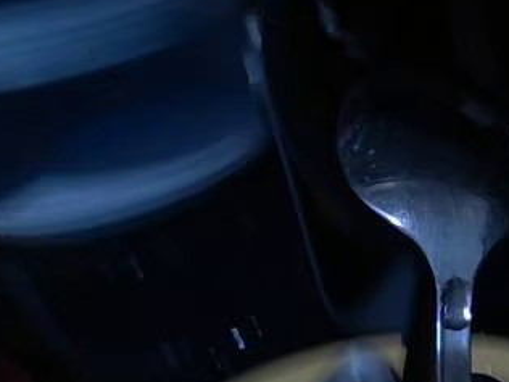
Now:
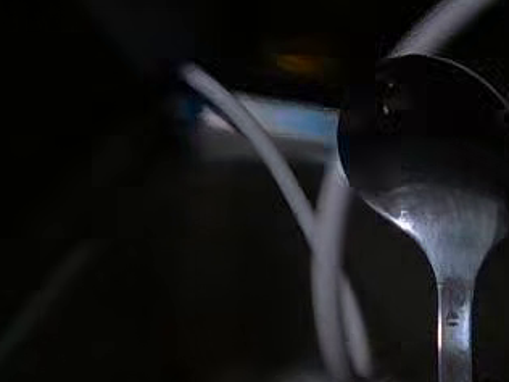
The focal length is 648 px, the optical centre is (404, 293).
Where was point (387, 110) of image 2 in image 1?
moved
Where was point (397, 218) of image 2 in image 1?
moved
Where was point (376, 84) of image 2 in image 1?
moved
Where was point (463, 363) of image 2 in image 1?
on the gripper
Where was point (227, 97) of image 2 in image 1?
out of view
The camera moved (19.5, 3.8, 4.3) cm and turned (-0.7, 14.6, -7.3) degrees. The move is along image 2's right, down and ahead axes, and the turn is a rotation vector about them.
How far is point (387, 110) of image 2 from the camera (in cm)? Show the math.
Match in image 1: it moved, so can't triangulate
Depth by eye ≈ 12.6 cm
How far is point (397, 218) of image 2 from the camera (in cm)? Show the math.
Match in image 1: it moved, so can't triangulate
Depth by eye ≈ 11.9 cm
